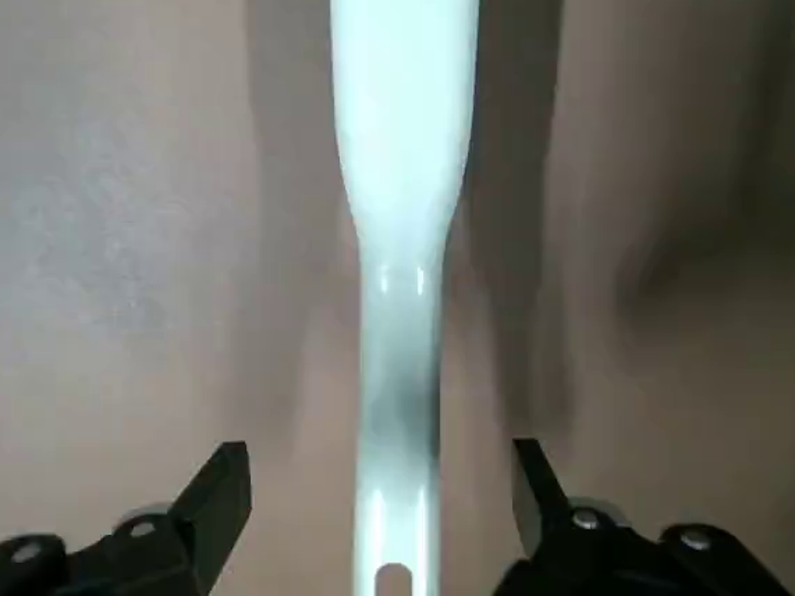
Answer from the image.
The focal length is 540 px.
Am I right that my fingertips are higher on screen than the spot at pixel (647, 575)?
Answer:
Yes
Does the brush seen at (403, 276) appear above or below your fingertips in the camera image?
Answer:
Above
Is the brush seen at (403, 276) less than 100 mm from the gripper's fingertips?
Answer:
Yes
